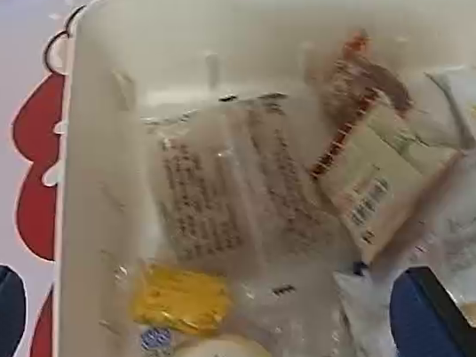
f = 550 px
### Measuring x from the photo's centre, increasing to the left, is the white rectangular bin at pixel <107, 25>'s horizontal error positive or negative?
positive

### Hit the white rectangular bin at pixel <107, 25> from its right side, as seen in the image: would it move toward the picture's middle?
no

